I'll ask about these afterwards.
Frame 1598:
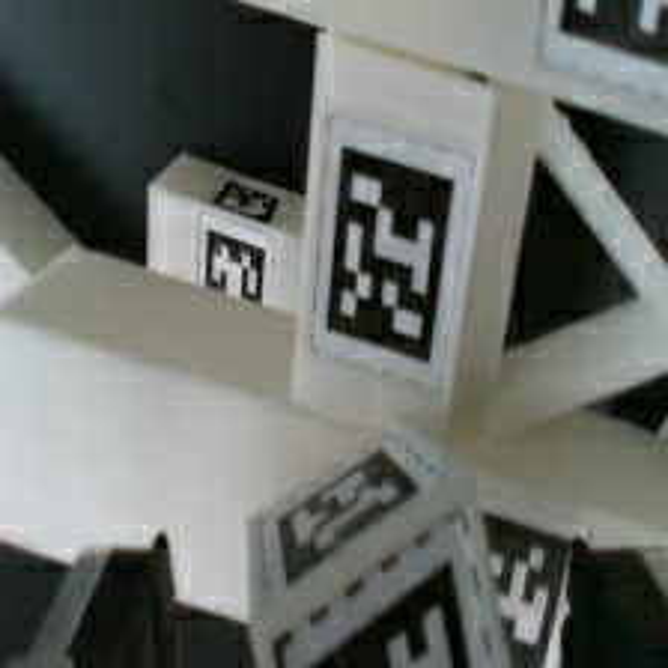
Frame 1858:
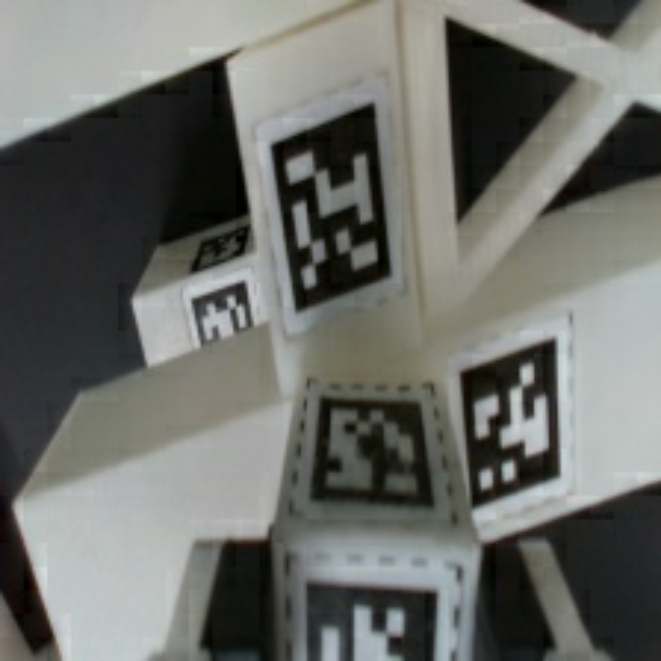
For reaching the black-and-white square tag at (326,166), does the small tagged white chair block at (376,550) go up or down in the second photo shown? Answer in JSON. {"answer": "up"}
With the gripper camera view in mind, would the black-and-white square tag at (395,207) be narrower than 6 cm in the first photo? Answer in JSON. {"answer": true}
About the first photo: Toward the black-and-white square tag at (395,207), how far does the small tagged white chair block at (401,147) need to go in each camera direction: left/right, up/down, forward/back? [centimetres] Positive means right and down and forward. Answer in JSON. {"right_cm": -0.1, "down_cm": 0.5, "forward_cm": 0.2}
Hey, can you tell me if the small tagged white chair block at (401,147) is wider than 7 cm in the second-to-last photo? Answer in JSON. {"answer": false}
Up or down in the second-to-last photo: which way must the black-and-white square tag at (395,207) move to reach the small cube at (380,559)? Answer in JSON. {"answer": "down"}
